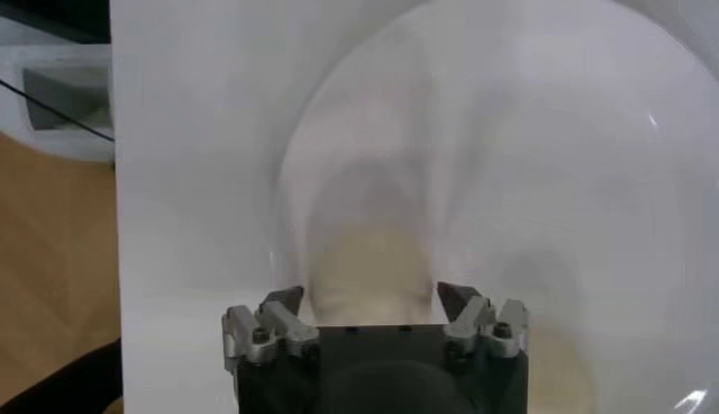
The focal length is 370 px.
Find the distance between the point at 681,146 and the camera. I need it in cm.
25.2 cm.
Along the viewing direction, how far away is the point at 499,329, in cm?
15.7 cm.
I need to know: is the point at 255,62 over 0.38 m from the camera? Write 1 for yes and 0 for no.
0
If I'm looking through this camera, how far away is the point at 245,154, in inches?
10.0 in.
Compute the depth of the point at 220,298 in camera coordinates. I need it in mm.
256 mm.
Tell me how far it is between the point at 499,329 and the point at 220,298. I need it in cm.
18.5 cm.
